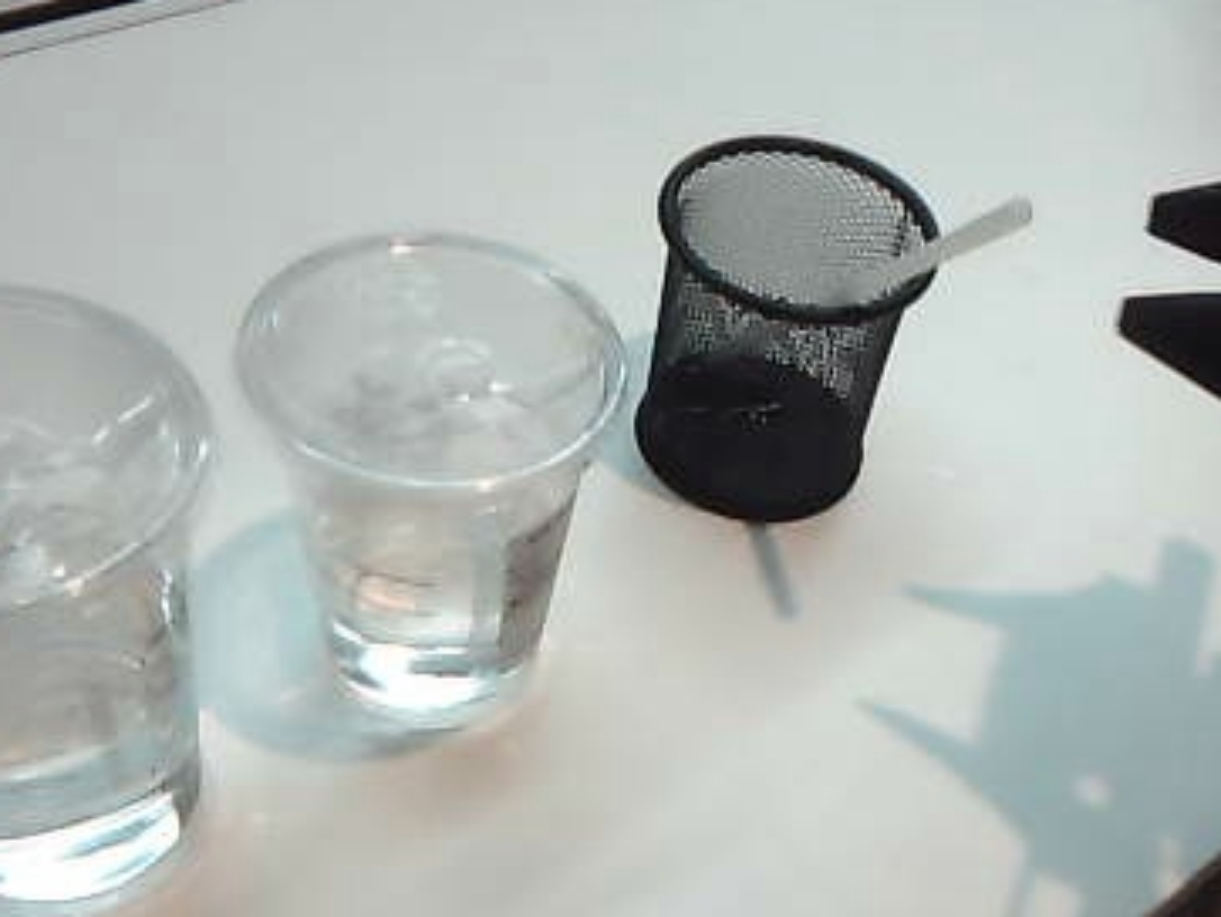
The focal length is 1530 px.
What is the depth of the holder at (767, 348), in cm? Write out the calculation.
True size ≈ 12.8 cm
Edges: (692, 502), (833, 145)
Size in pixels = √((833 − 692)² + (502 − 145)²) = 384 px
Distance from the camera = focal length × true size ÷ size in pixels = 1530 × 12.8 ÷ 384 = 51.0 cm
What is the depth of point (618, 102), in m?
0.68
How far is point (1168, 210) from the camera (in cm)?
38.4
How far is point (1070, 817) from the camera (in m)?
0.48
